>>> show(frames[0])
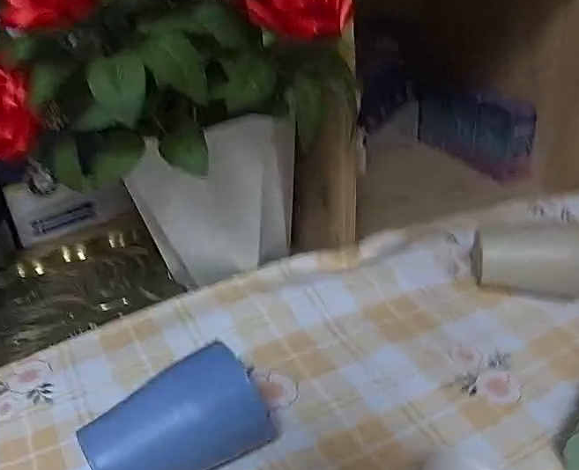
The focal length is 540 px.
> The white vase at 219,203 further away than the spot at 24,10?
yep
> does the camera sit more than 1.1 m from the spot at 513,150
nope
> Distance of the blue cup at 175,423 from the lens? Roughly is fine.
It's 0.28 m away.
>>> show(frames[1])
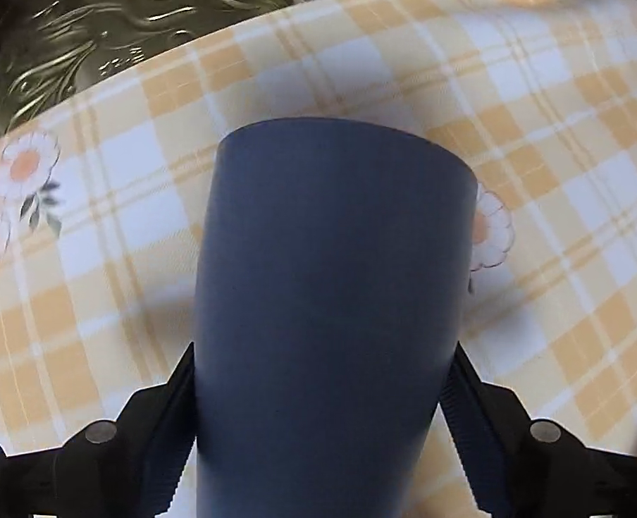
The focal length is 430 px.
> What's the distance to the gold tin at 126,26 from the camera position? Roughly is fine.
Close to 0.22 m.
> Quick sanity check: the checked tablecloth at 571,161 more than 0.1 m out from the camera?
yep
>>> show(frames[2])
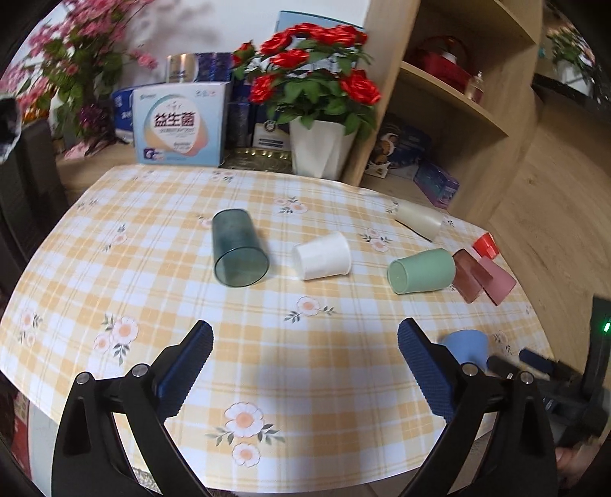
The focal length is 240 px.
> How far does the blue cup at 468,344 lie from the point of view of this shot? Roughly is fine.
Roughly 0.23 m.
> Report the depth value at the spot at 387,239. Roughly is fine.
The depth is 0.46 m.
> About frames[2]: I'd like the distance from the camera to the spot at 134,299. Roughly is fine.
Somewhere near 0.24 m.
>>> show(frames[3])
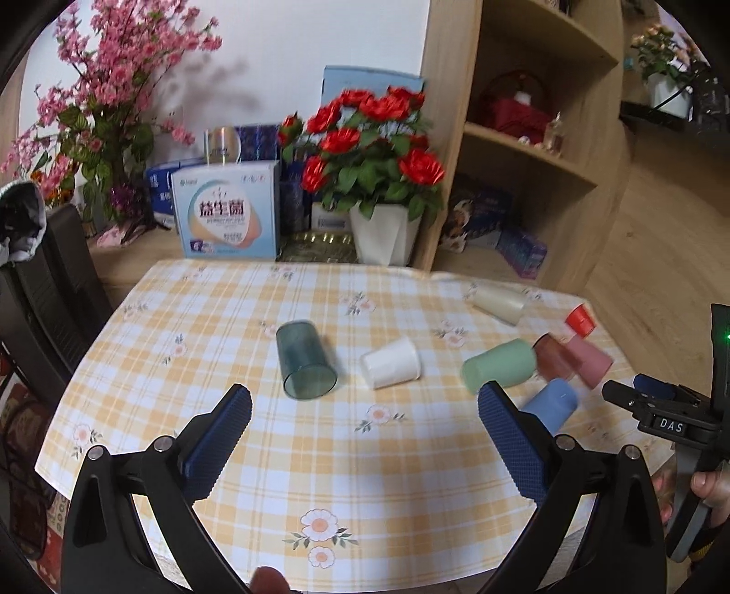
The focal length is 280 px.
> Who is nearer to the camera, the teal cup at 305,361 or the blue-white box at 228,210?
The nearer one is the teal cup.
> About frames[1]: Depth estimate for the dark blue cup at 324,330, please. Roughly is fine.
0.08 m or so.
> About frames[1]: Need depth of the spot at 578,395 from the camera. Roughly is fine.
The depth is 0.14 m.
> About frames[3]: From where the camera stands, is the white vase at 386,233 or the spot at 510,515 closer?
The spot at 510,515 is the nearer one.
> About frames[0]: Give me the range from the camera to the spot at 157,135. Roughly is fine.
It's roughly 0.37 m from the lens.
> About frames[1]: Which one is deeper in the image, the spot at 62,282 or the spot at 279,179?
My answer is the spot at 62,282.
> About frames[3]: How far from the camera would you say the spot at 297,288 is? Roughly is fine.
I'd say 0.55 m.
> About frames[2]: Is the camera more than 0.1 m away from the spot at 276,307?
yep
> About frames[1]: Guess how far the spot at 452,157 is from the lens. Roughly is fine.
About 0.08 m.
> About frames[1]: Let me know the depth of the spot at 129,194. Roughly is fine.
That's 0.16 m.
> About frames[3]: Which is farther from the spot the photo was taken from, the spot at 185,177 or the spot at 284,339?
It would be the spot at 185,177.
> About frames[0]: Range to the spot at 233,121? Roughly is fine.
It's 0.39 m away.
